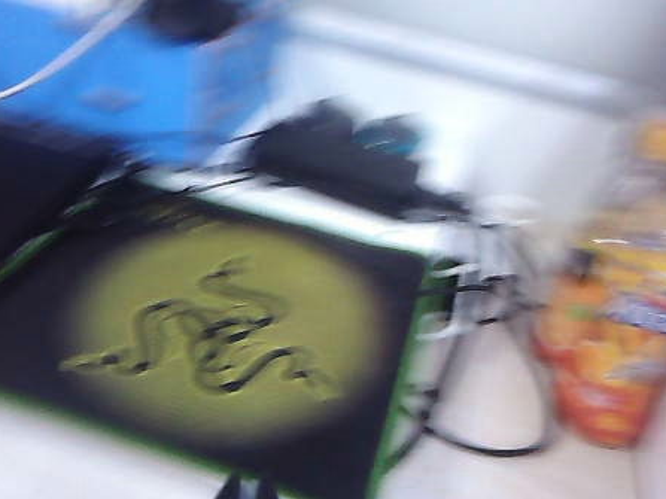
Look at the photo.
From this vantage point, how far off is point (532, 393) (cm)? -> 54.3 cm
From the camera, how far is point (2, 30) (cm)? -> 56.8 cm
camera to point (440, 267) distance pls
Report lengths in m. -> 0.546 m
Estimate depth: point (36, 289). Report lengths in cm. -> 45.3 cm
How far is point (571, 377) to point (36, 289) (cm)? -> 38.3 cm
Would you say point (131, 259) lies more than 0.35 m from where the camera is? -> yes
